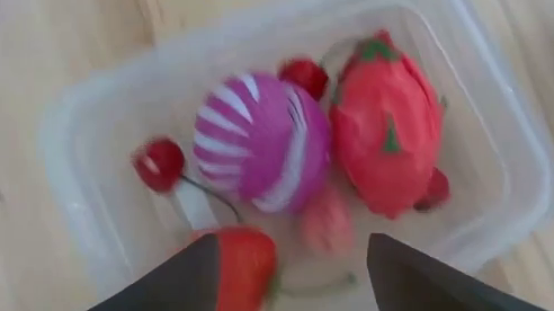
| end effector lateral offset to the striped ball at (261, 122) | left: 0.5 in |
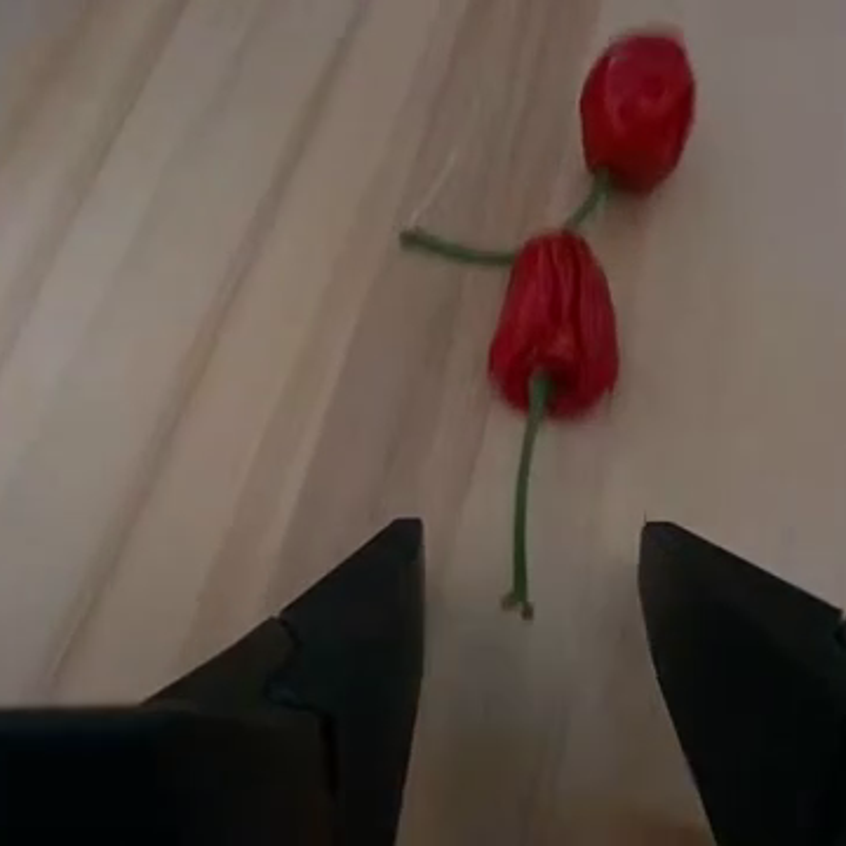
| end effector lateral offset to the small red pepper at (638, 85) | right: 0.8 in |
